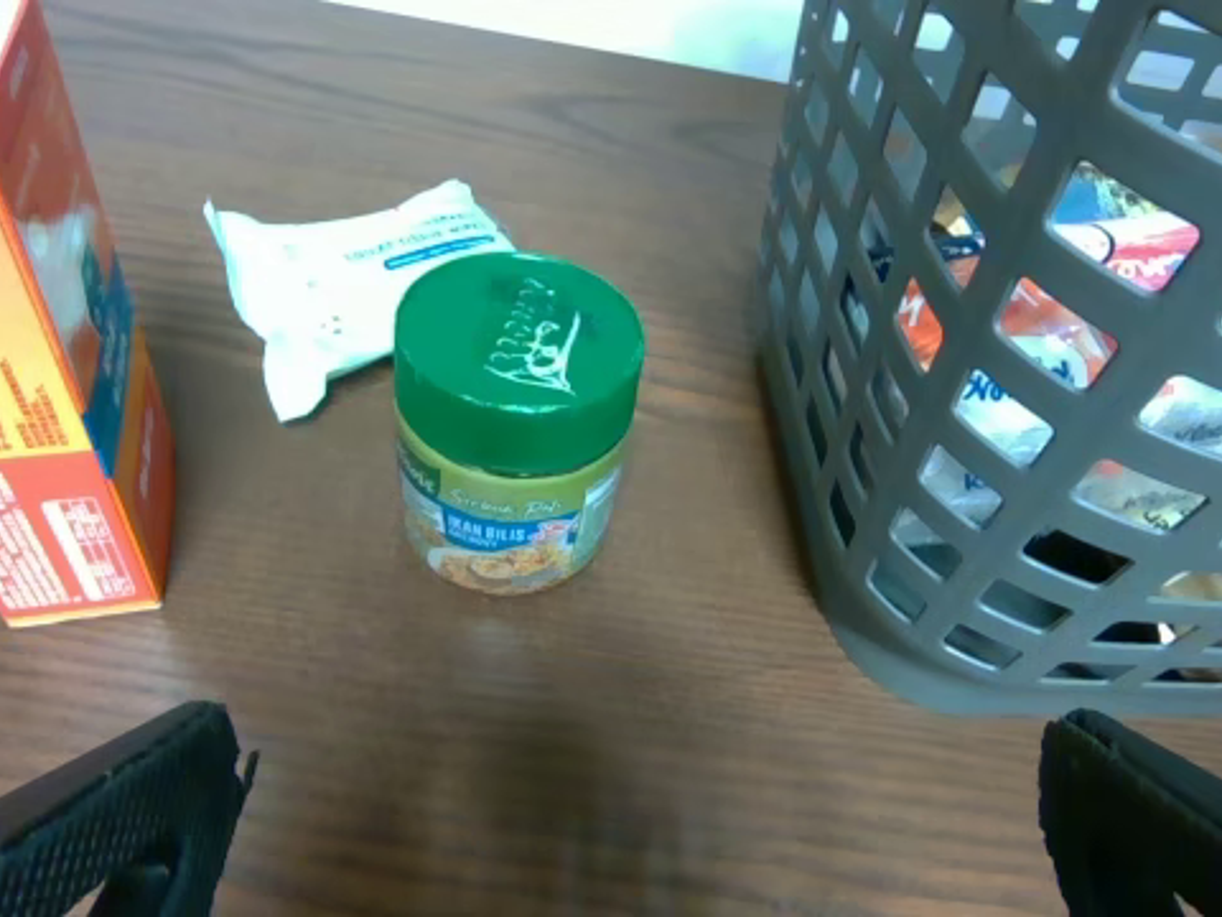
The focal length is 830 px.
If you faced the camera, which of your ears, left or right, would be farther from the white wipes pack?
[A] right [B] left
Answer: [B] left
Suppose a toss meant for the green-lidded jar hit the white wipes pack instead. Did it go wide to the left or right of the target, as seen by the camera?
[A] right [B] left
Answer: [B] left
